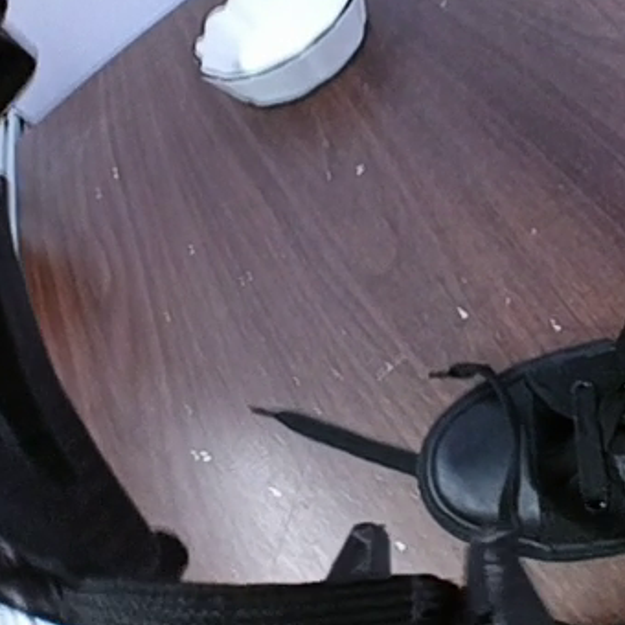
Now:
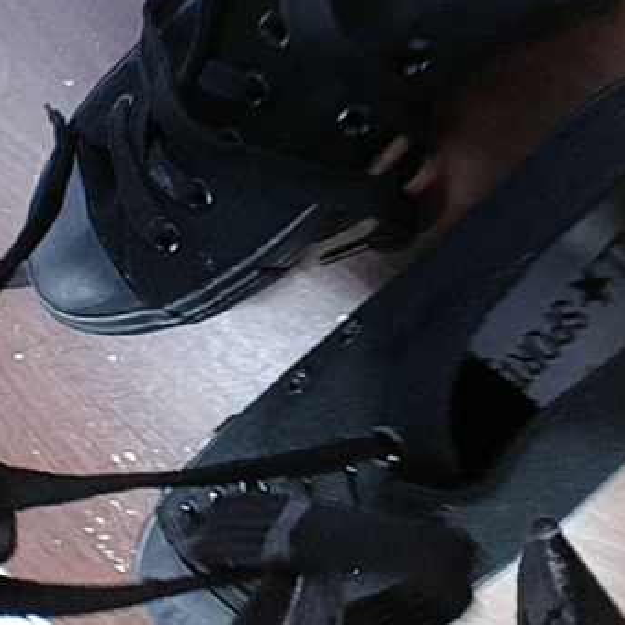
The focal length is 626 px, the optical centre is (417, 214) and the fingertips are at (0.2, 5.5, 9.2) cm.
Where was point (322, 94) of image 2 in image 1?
out of view
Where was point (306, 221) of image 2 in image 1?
out of view
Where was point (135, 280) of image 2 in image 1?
[551, 520]
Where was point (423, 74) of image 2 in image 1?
out of view
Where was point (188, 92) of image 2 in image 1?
out of view
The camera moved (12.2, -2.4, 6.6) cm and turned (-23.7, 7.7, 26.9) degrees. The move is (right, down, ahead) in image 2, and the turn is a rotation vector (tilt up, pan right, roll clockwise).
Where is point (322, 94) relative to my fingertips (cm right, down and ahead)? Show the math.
In image 1: out of view, so can't triangulate
Estimated depth ≈ 14.0 cm
Right of the camera = (x - centre x) × depth / focal length = (322 - 417) × 14.0 / 626 = -2.1 cm
Down from the camera = (y - centre y) × depth / focal length = (94 - 214) × 14.0 / 626 = -2.7 cm
Offset = (right, down, depth) - fingertips = (-2.1, -2.7, 14.0) - (0.2, 5.5, 9.2) = (-2.3, -8.2, 4.8) cm
Between the fingers? no
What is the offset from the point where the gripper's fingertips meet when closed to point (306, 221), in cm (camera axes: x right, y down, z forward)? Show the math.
In image 1: out of view, so can't triangulate
Estimated depth ≈ 16.2 cm
Right of the camera = (x - centre x) × depth / focal length = (306 - 417) × 16.2 / 626 = -2.9 cm
Down from the camera = (y - centre y) × depth / focal length = (221 - 214) × 16.2 / 626 = 0.2 cm
Offset = (right, down, depth) - fingertips = (-2.9, 0.2, 16.2) - (0.2, 5.5, 9.2) = (-3.1, -5.3, 7.0) cm
Between the fingers? no
